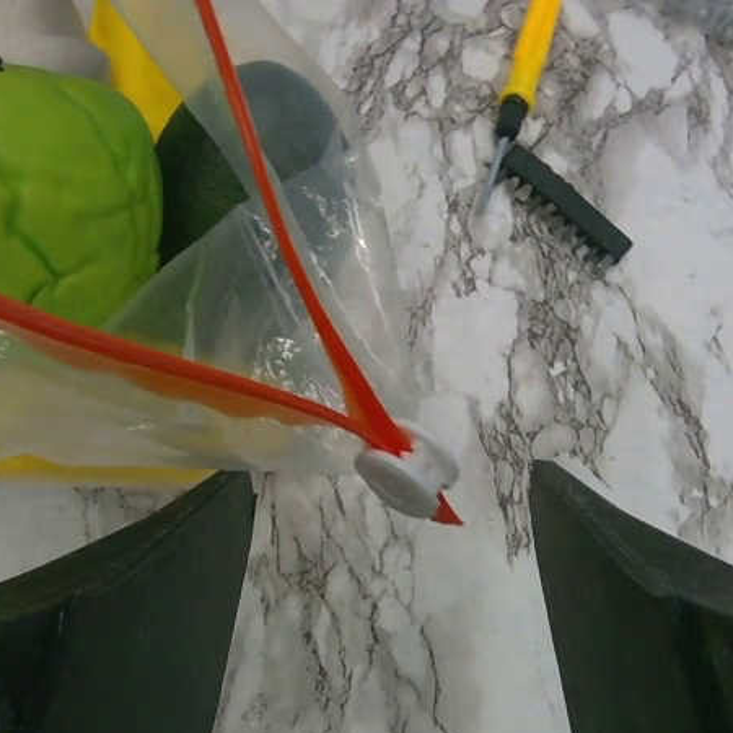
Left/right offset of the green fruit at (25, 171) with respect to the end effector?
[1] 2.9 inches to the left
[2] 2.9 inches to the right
1
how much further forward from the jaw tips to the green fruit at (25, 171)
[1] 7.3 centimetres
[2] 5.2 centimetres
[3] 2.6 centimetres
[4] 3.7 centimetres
4
